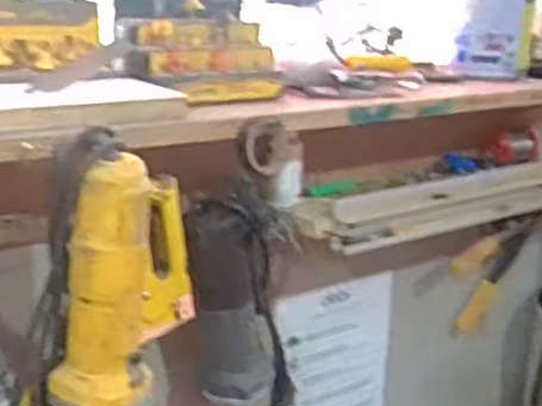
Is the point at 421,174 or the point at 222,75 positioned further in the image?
the point at 421,174

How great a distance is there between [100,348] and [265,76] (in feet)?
1.103

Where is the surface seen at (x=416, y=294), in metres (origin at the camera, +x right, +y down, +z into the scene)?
(0.204, 0.130, 1.088)

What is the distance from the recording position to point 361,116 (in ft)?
2.517

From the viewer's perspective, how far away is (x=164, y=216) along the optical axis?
711 mm

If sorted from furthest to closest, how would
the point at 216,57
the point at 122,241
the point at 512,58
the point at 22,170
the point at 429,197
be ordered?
the point at 512,58, the point at 429,197, the point at 216,57, the point at 22,170, the point at 122,241

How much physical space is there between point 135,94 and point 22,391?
0.872 feet

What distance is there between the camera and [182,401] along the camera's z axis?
0.872 metres

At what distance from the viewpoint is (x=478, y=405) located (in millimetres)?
1207

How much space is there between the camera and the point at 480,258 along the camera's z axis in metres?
1.095

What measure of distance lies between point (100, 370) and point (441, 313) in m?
0.660

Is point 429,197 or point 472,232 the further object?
point 472,232

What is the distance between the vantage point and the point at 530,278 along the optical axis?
3.931 feet

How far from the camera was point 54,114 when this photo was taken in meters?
0.578

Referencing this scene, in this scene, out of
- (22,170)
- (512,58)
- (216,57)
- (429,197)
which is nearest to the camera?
(22,170)

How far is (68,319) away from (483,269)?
0.691 metres

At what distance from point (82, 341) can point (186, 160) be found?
0.814ft

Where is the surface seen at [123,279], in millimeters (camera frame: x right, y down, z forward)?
(-113, 58, 572)

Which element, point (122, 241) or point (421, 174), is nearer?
point (122, 241)

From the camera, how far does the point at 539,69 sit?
1.071m

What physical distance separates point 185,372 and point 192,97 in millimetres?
341

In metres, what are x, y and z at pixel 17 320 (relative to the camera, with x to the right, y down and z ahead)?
(-0.238, 0.110, 0.692)

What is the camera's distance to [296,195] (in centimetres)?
83.3
